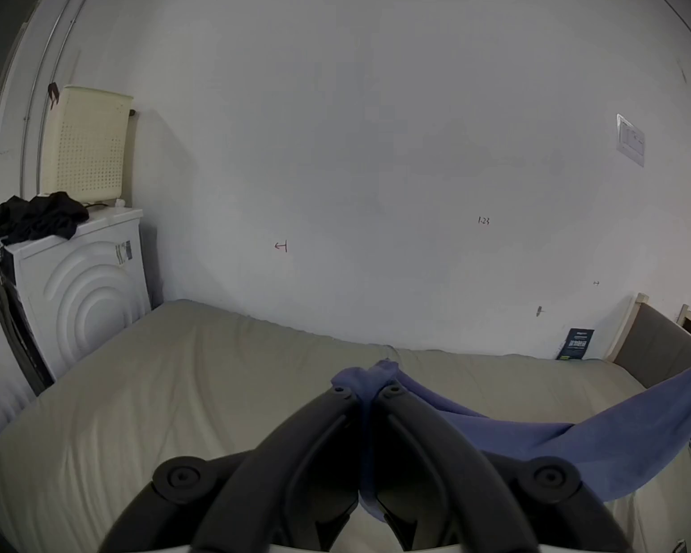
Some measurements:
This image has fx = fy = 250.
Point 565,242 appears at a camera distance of 67.5 centimeters.
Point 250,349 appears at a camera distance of 71.8 centimeters.
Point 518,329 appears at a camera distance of 81.7 centimeters.
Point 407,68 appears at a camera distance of 58.4 centimeters.
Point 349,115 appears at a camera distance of 67.0 centimeters.
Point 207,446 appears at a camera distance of 39.2 centimeters.
